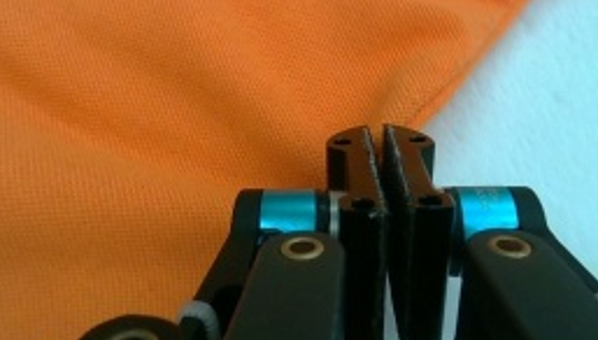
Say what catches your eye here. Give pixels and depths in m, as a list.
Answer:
- cloth [77,94]: 0.127 m

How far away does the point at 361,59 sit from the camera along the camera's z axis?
0.128m

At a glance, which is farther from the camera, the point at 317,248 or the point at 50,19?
the point at 50,19

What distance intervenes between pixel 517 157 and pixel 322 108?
1.99 inches

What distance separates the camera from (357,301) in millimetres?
85

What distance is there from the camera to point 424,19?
0.425ft

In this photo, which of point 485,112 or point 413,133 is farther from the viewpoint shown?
point 485,112

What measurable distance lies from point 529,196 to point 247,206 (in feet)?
0.160

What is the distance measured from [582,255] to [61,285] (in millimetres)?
114

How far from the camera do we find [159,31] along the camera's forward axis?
0.132 metres

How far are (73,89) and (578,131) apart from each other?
12.7 centimetres

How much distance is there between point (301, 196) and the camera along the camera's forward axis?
3.55 inches

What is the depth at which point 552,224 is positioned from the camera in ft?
0.376

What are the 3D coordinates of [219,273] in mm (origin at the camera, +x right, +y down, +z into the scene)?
(-12, 16, 77)

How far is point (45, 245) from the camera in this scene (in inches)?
4.29

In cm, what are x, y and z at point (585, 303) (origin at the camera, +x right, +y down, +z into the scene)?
(3.5, 1.6, 5.9)

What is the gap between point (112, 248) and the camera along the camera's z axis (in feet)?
0.357
